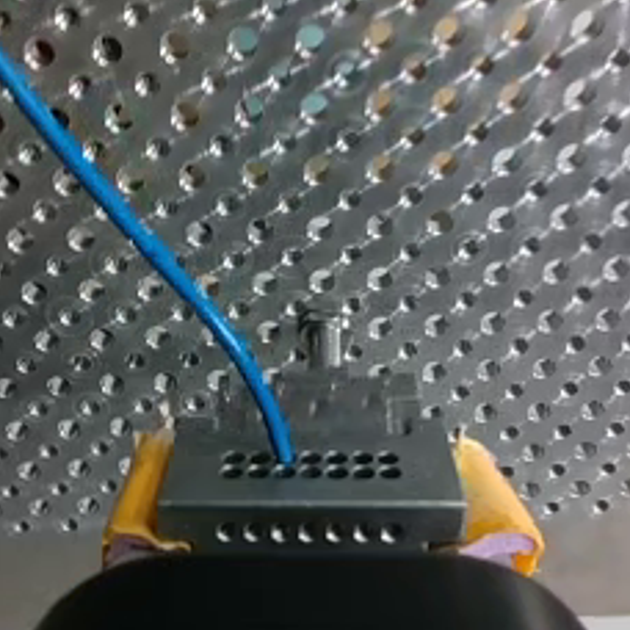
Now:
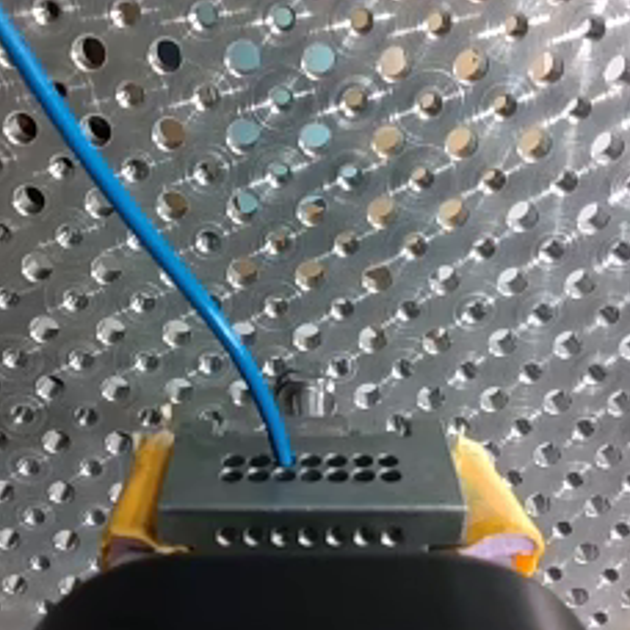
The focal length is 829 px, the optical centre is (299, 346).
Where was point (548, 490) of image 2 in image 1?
[547, 398]
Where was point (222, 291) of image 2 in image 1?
[243, 246]
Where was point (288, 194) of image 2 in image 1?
[295, 158]
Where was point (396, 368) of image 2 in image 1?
[403, 302]
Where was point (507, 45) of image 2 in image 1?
[482, 9]
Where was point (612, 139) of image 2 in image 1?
[585, 85]
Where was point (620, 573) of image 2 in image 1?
[617, 466]
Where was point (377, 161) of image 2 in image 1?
[372, 122]
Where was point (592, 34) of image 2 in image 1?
out of view
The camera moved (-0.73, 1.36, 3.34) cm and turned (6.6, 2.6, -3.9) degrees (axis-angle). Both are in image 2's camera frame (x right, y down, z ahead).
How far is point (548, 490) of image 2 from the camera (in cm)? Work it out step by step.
In image 1: (547, 398)
Lens distortion: small
Corrected for the turn = (547, 398) rotated by (-6.6, -2.6, 3.9) degrees = (503, 509)
Shift in x = 503 - 548 = -45 px
Pixels from centre = 503 - 299 = 204 px
Depth = (focal length · move right - pixels from centre · move ahead) / shift = (829 · (-0.73) - 204 · 3.34) / (-45) = (-605.17 - 681.36) / (-45) = -1286.53 / (-45) = 28.6 cm
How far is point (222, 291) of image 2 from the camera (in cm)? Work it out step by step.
In image 1: (243, 246)
Lens distortion: small
Corrected for the turn = (243, 246) rotated by (-6.6, -2.6, 3.9) degrees = (209, 337)
Shift in y = 337 - 291 = 46 px
Pixels from centre = 337 - 346 = -9 px
Depth = (focal length · move down - pixels from centre · move ahead) / shift = (829 · 1.36 - (-9) · 3.34) / 46 = (1127.44 - (-30.06)) / 46 = 1157.5 / 46 = 25.2 cm
